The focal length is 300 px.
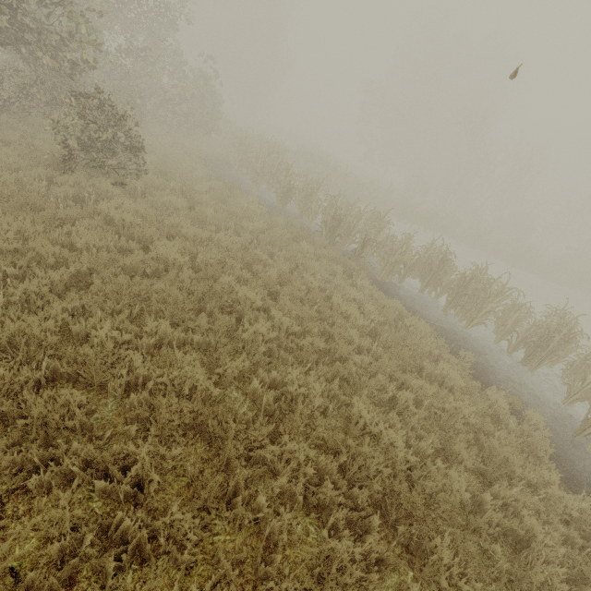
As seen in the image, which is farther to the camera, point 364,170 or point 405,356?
point 364,170

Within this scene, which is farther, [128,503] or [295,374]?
[295,374]

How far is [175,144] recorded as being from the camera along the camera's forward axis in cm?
1520

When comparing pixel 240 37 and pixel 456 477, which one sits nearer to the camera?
pixel 456 477

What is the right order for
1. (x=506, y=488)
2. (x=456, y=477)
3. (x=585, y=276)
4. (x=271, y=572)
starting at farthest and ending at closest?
(x=585, y=276), (x=506, y=488), (x=456, y=477), (x=271, y=572)

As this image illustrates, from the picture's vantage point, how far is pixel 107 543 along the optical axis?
270 cm

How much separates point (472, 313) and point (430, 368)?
437 cm

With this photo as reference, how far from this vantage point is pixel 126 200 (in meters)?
7.43

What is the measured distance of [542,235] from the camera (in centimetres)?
3494

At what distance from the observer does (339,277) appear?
8844 millimetres

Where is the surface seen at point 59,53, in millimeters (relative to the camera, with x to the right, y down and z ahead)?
(-6029, -6194, 7551)

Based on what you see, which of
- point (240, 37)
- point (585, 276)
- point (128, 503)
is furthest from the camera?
point (240, 37)

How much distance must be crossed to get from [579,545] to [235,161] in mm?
17840

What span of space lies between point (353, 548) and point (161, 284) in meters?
4.67

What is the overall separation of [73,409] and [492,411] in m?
6.98

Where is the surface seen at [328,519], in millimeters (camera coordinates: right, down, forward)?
(375, 2561, 3379)

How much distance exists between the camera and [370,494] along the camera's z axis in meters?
3.77

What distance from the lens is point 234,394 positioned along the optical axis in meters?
4.48

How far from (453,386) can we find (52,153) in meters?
11.5

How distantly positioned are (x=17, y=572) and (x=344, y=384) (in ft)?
14.7

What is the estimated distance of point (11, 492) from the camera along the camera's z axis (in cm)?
275

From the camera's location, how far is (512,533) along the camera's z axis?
4.09 m

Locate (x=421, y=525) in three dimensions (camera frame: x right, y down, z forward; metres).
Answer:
(1.48, 2.71, 3.48)
